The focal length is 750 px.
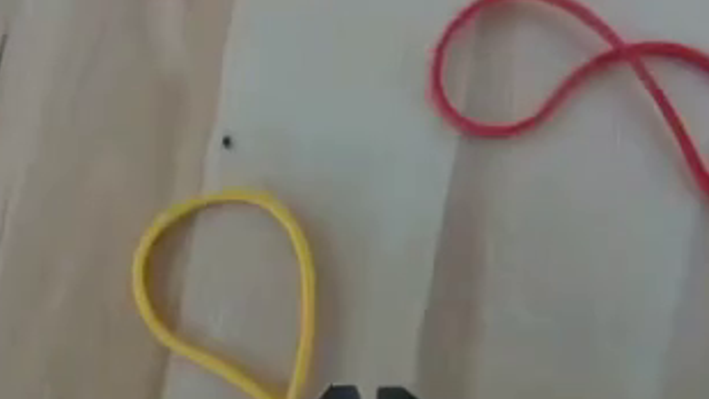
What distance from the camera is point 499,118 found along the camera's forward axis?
13.7 cm

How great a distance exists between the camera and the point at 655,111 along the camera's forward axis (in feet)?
0.463

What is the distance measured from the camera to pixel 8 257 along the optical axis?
12.6cm

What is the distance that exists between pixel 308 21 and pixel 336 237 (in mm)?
38

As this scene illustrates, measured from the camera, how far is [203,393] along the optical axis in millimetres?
128

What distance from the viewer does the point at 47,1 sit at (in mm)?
129

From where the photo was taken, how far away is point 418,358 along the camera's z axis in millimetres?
133

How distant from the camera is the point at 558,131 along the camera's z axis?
139 millimetres

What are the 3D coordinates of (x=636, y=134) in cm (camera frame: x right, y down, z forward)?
(5.1, -1.1, 14.1)

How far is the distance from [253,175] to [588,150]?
0.199 feet

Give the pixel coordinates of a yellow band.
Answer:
(228,306)

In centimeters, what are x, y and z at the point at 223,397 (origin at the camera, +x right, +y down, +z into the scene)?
(-2.3, 3.5, 12.9)

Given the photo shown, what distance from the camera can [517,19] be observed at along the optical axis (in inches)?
5.47

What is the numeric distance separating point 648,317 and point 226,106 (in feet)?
0.282

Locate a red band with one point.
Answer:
(652, 88)

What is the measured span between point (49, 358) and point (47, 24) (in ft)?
0.191
